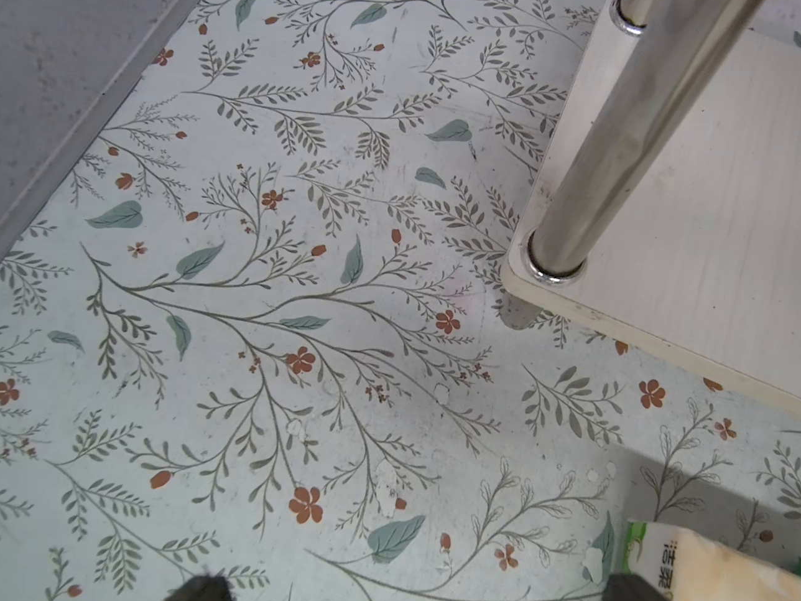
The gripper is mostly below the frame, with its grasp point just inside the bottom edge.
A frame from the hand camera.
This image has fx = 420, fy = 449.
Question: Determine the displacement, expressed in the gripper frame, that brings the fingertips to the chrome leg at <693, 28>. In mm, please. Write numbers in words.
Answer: Right: sixty-two millimetres, then up: one hundred nine millimetres, then forward: fifty-six millimetres.

